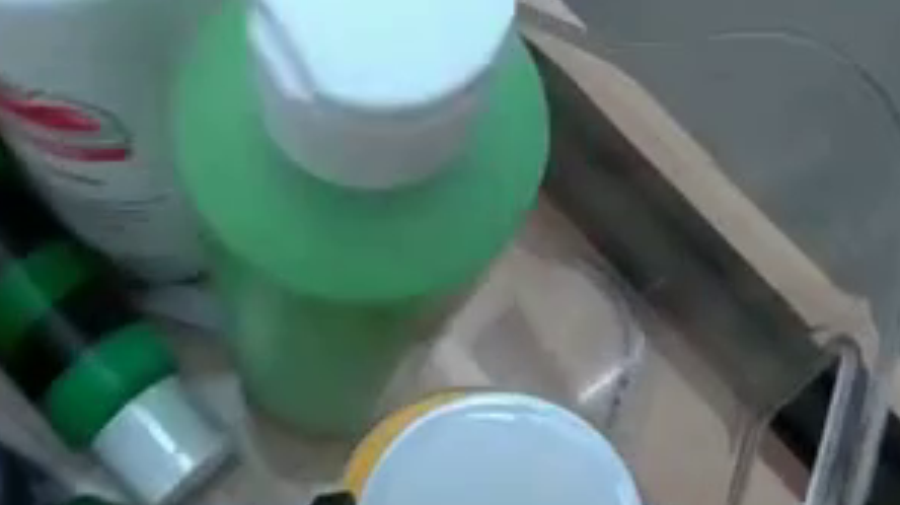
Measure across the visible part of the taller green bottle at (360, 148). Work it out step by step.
True size ≈ 4.8 cm
Edge pixels: (196, 47), (506, 238)
Apparent size = √((506 - 196)² + (238 - 47)²) = 364 px
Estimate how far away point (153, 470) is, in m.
0.23
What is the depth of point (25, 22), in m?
0.14
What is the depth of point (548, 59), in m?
0.27
